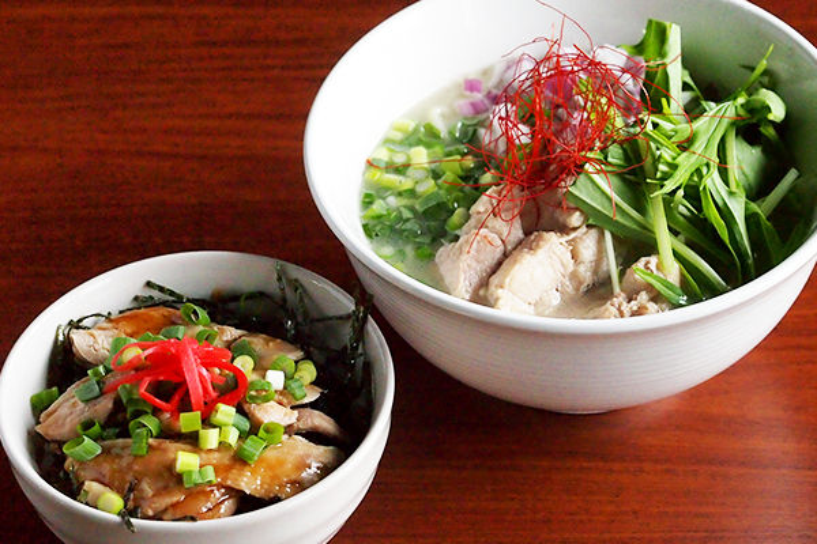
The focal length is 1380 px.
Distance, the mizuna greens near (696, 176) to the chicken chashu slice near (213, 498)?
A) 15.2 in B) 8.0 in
B
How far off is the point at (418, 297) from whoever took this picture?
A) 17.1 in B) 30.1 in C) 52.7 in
A
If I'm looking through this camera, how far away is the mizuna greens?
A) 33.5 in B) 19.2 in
B
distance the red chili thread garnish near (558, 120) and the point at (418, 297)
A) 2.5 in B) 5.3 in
B
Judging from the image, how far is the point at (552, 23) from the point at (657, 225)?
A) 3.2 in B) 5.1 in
B
